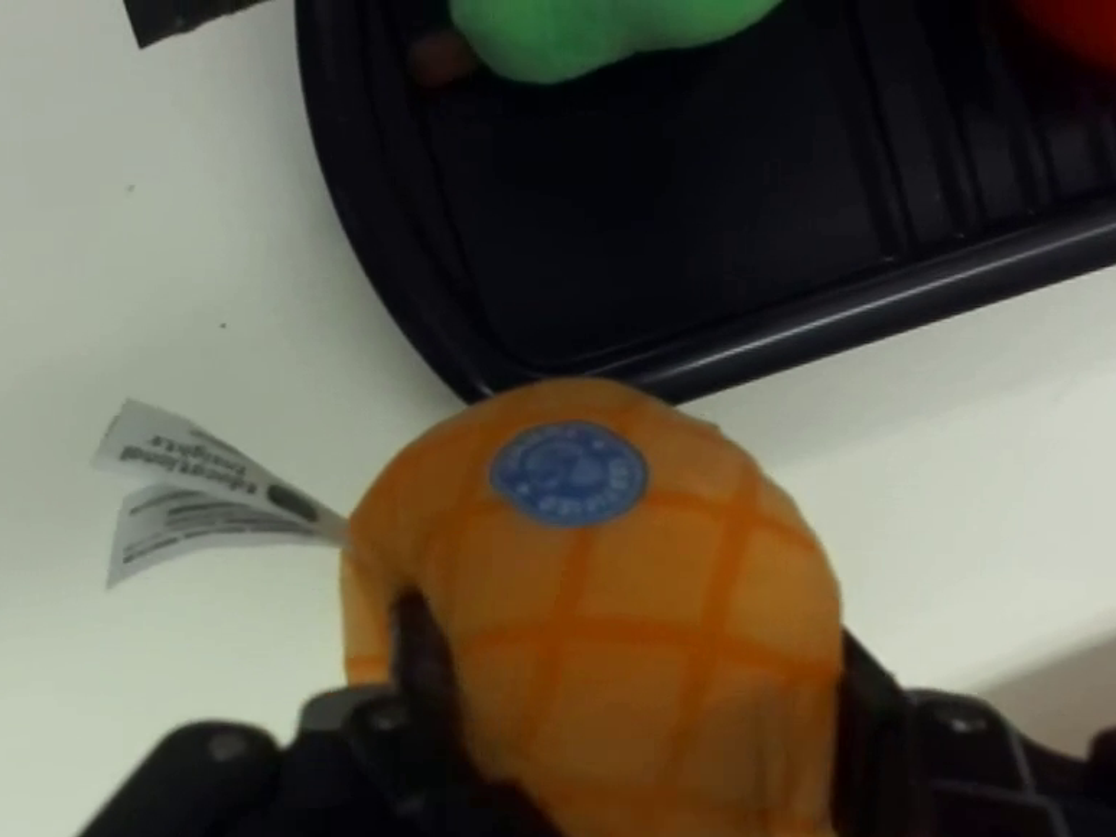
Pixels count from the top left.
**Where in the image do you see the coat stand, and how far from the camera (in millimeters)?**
I don't see any coat stand in this image.

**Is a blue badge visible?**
yep

